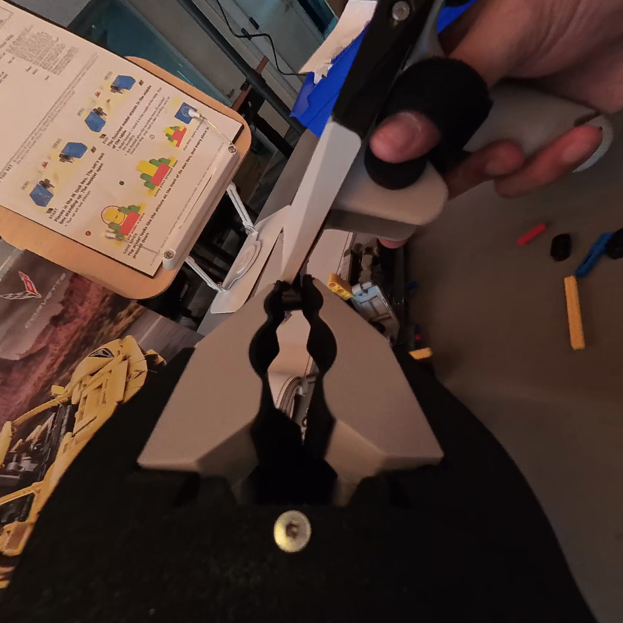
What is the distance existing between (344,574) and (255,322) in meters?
0.075

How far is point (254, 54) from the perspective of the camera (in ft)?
14.051

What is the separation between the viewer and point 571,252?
0.560ft

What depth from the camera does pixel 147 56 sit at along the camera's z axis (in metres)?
3.627

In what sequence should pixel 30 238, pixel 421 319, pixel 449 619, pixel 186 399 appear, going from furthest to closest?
pixel 30 238 → pixel 421 319 → pixel 186 399 → pixel 449 619

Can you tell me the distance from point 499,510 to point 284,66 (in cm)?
576.5

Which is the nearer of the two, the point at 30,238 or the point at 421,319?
the point at 421,319

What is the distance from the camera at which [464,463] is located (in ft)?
0.212

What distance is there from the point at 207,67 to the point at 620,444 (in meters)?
5.190

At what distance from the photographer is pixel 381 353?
94mm

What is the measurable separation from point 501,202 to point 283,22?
6001mm

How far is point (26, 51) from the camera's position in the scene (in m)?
0.432

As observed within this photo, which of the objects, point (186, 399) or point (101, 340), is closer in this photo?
point (186, 399)

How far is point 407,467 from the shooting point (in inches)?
2.51

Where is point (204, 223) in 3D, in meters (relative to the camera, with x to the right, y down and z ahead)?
(-0.162, -0.131, 0.452)

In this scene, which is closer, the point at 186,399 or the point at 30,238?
the point at 186,399

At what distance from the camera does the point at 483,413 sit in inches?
6.32

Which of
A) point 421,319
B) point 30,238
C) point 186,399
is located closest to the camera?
point 186,399

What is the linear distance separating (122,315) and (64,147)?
0.260 metres

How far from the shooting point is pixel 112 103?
44.1cm

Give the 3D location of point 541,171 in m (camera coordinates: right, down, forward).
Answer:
(0.104, -0.063, 0.147)

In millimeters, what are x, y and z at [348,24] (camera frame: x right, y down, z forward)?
(38, -306, 337)

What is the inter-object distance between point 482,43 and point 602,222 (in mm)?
116
